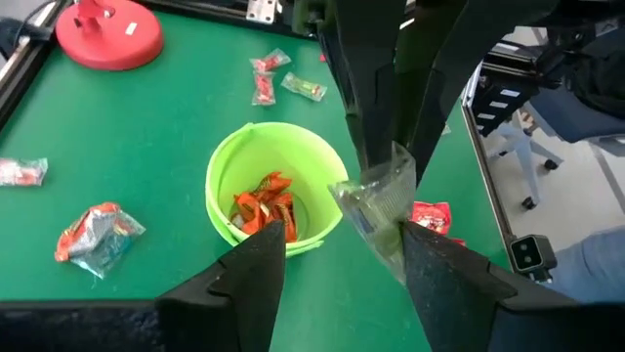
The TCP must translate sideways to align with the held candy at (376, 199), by 0.9 cm to the right.
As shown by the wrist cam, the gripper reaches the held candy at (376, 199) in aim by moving up.
